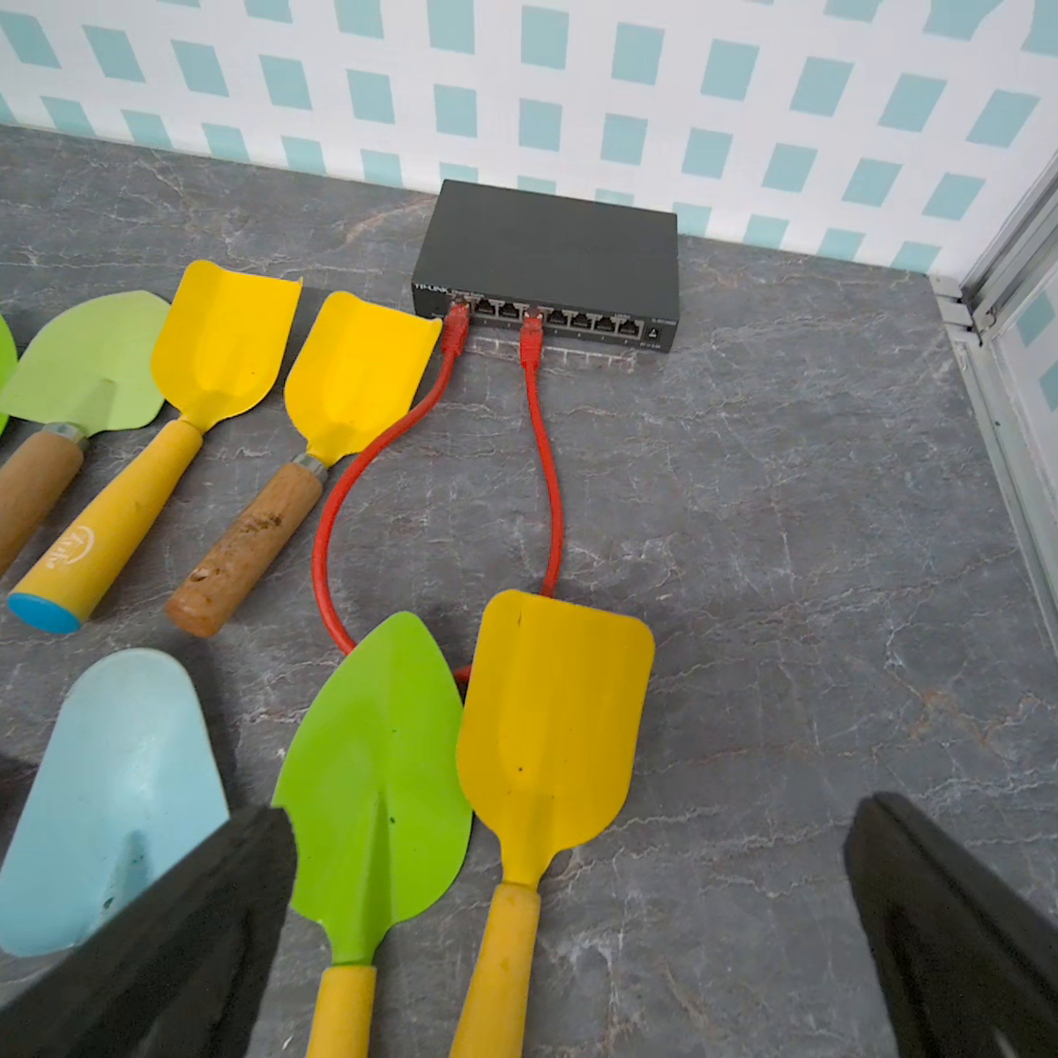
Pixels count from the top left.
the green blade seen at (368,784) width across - 0.068 m
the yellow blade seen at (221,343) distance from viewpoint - 0.330 m
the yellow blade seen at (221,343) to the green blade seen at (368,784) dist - 0.240 m
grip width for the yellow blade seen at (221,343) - 0.067 m
